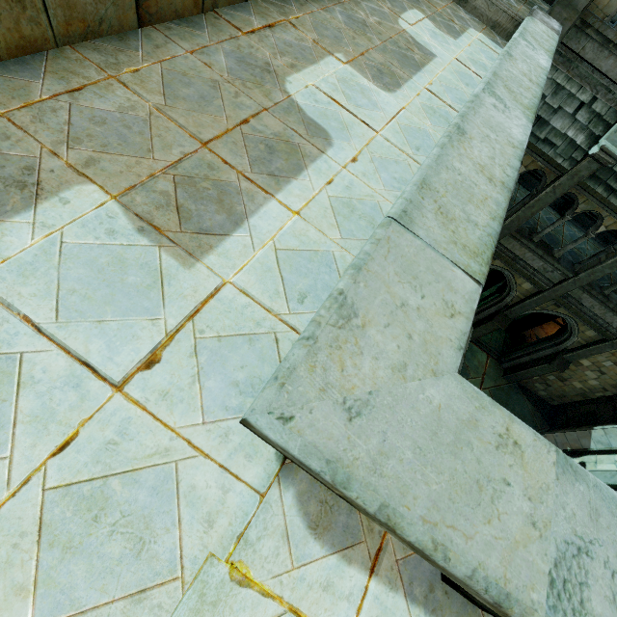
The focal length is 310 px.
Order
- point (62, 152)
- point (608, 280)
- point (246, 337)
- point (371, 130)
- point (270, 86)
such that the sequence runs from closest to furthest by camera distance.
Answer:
point (246, 337) < point (62, 152) < point (270, 86) < point (371, 130) < point (608, 280)

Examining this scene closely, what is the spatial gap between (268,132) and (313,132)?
52 centimetres

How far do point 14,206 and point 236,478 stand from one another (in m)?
2.11

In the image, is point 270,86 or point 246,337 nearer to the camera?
point 246,337

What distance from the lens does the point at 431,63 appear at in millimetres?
5164

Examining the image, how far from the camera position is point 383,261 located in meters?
1.89

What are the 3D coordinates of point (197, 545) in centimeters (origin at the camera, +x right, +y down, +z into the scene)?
(-54, 114, 149)

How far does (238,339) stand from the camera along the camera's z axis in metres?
2.00

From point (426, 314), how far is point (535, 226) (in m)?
15.5

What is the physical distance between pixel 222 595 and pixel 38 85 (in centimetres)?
358

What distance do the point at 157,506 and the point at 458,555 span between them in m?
1.38

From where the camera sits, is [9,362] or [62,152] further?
[62,152]

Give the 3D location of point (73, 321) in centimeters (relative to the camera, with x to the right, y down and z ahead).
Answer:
(-131, 7, 172)

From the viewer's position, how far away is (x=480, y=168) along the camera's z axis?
283cm

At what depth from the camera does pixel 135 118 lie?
2.53m

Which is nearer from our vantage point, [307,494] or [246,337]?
[307,494]

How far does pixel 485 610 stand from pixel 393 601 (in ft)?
1.75

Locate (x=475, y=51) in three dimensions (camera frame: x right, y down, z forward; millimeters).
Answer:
(3367, -5173, 6211)

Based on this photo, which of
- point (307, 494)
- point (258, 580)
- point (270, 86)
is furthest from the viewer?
point (270, 86)

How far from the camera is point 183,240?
2195 mm

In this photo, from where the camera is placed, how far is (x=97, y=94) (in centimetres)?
251

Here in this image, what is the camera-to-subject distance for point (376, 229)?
2043 millimetres

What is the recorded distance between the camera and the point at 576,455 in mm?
13500
